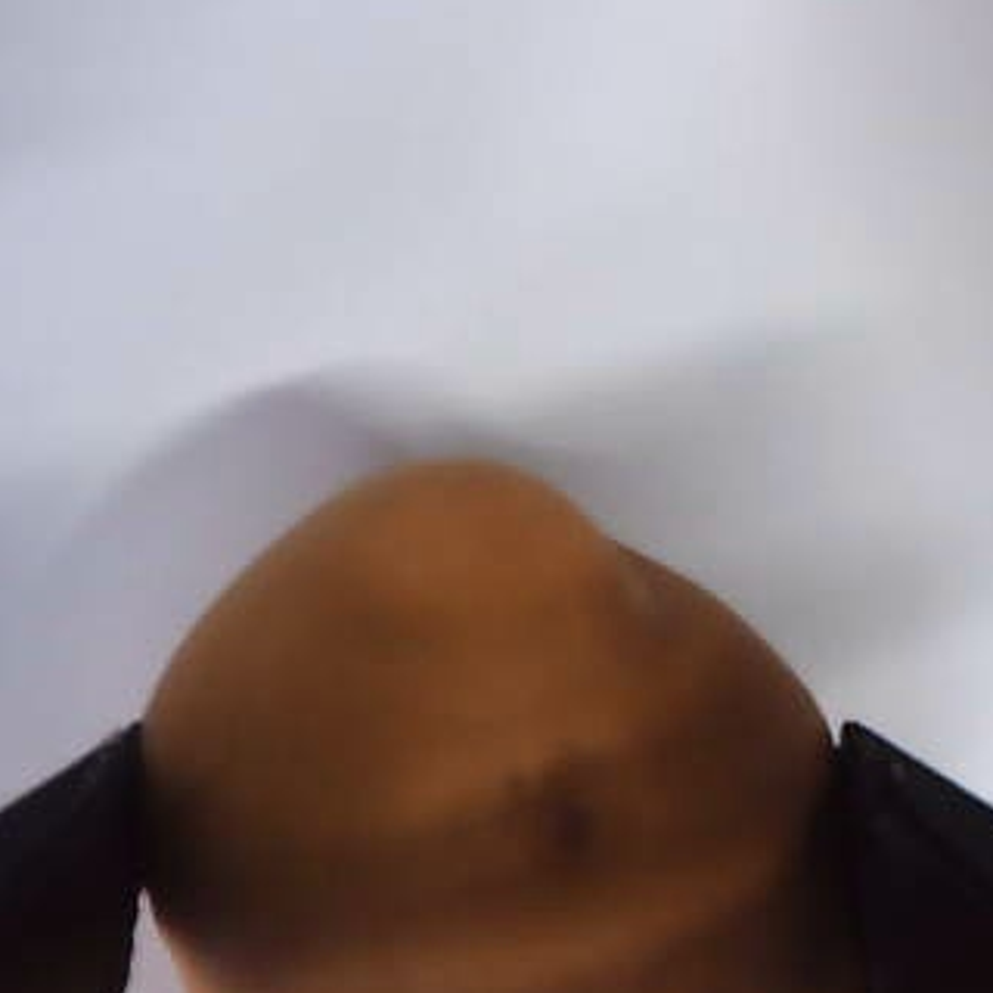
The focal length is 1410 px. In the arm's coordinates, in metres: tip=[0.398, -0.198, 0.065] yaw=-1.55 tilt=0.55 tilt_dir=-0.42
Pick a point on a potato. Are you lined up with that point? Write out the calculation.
Potato: pixel (516, 836)
Going straight down, the gripper lands at: (490, 777)
Error right in the picture ≈ -0.003 m
Error up in the picture ≈ -0.003 m
Picture right, in the arm's axes = (cos(yaw), sin(yaw)) = (cos(-1.55), sin(-1.55)) = (0.021, -1.000)
Picture up, in the arm's axes = (-sin(yaw), cos(yaw)) = (1.000, 0.021)
Move = error right * picture right + error up * picture up = -0.003 * (0.021, -1.000) + (-0.003) * (1.000, 0.021) = (-0.003, 0.003) m
New position = tip + move = (0.398, -0.198) + (-0.003, 0.003) = (0.395, -0.195) m
Distance to move = sqrt((-0.003)^2 + 0.003^2) = 0.004 m
Lined up (within 0.02 m)? 0.004 < 0.02, so yes
